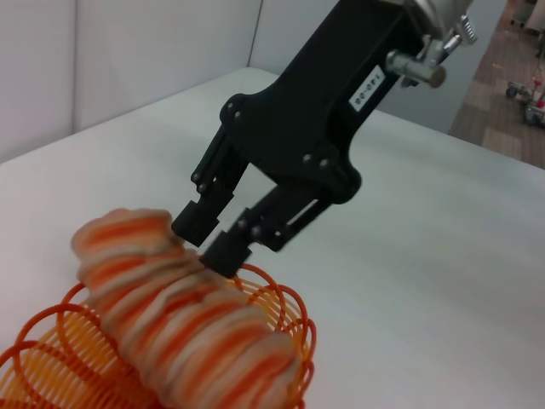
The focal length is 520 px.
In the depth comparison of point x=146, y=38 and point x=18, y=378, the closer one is point x=18, y=378.
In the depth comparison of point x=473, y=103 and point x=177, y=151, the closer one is point x=177, y=151.
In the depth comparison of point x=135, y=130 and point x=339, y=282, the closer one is point x=339, y=282.
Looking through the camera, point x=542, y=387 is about 35.3 centimeters away.
